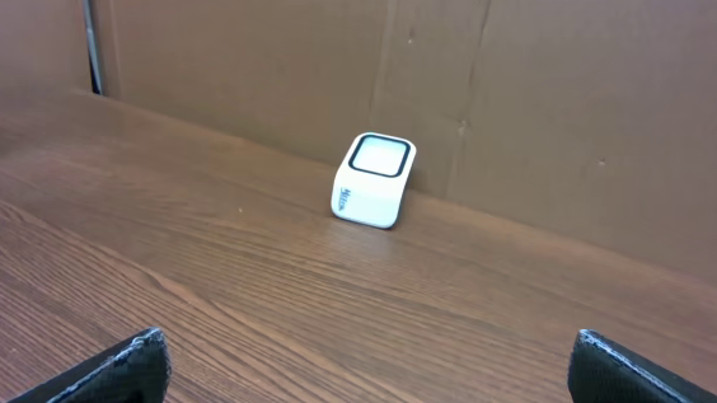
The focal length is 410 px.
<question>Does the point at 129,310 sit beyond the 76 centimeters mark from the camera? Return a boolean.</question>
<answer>False</answer>
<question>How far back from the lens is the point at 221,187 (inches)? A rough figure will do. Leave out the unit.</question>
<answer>23</answer>
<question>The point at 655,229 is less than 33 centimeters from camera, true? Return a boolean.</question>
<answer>False</answer>
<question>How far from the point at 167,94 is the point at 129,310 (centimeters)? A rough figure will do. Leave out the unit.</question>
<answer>64</answer>
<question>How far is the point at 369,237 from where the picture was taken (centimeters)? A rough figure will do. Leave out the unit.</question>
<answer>51</answer>
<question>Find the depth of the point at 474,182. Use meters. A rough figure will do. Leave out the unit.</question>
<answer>0.62</answer>
